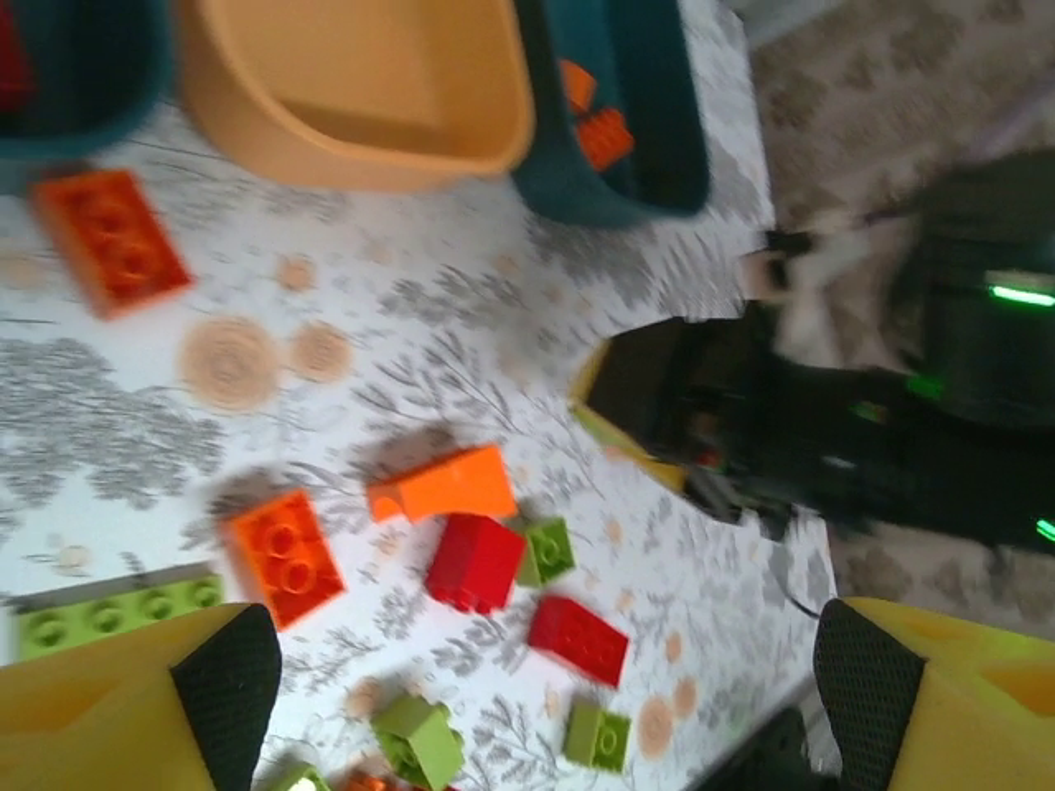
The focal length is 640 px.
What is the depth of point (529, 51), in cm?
36.9
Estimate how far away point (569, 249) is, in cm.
44.5
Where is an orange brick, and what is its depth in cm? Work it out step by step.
Pixel: (445, 486)
Endpoints: (370, 508), (508, 479)
Size in the image = √((508 − 370)² + (508 − 479)²) = 141 px
Physical size ≈ 7.0 cm
Distance = focal length × physical size ÷ size in the image = 640 × 7.0 ÷ 141 = 31.8 cm
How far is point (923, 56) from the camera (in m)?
0.662
